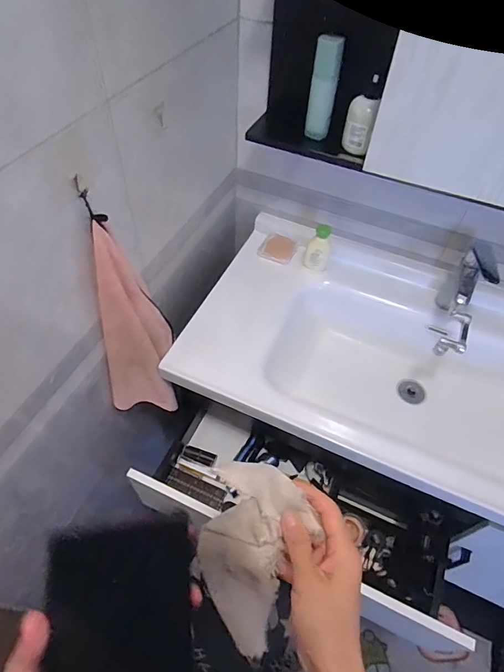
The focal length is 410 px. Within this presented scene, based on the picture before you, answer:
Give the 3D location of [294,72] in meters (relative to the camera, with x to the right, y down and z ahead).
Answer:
(0.077, -0.481, 0.755)

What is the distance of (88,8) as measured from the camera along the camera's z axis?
0.478 meters

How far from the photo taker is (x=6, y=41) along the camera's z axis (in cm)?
42.3

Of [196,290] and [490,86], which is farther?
[196,290]

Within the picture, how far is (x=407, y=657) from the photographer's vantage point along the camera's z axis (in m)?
1.226

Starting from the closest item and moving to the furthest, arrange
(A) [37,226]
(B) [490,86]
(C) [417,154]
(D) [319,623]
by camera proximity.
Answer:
(D) [319,623] < (A) [37,226] < (B) [490,86] < (C) [417,154]

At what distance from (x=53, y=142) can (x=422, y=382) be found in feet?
2.932

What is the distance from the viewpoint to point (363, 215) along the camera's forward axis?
955 mm

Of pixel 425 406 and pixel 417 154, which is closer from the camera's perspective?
pixel 417 154

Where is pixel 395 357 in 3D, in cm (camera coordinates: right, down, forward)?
(35.3, 5.2, 101.6)

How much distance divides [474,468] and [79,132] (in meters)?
0.992

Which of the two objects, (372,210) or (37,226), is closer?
(37,226)

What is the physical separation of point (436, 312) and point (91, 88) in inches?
32.47

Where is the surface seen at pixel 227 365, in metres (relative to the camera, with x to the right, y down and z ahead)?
(-0.053, 0.064, 0.911)

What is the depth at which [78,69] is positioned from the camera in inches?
19.59

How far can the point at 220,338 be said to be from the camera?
2.987 ft

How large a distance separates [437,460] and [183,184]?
833 mm

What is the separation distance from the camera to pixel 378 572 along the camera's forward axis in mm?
810

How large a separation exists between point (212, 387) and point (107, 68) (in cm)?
59.7

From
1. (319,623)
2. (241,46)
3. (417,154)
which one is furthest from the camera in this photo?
(241,46)

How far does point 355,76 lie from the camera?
0.721m

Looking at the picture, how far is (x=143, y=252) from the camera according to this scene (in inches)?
30.53

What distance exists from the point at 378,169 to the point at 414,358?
480 mm
